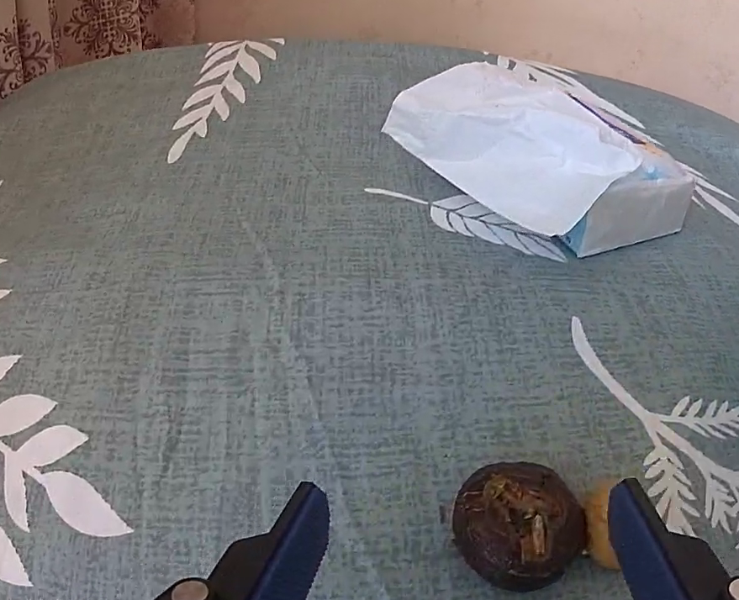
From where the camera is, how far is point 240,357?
0.196 metres

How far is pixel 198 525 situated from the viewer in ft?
0.485

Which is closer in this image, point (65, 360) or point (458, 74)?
point (65, 360)

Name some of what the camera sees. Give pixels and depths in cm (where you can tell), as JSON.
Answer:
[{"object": "teal leaf-print tablecloth", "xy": [180, 347], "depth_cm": 19.8}, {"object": "small yellow fruit", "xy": [602, 534]}, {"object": "tissue pack", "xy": [558, 171], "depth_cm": 22.5}, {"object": "dark brown round fruit", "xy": [514, 536], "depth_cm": 12.8}]

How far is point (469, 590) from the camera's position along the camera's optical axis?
13.5 cm

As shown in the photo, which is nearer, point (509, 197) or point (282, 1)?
point (509, 197)

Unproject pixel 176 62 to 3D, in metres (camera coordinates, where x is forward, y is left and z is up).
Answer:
(0.383, 0.169, 0.200)

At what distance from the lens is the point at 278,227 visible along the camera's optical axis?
253 millimetres

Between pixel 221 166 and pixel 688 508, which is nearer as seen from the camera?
pixel 688 508

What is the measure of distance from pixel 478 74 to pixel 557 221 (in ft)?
0.323

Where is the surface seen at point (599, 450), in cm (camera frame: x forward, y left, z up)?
(17.0, -8.3, -5.5)

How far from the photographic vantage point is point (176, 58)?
15.25 inches

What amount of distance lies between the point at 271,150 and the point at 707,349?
0.879 feet

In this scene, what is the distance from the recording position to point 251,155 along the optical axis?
30.3cm

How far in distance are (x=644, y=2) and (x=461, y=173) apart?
0.955 meters

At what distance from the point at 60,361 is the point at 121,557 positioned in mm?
92

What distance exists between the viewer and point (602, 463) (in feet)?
0.546

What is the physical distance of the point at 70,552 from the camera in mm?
136
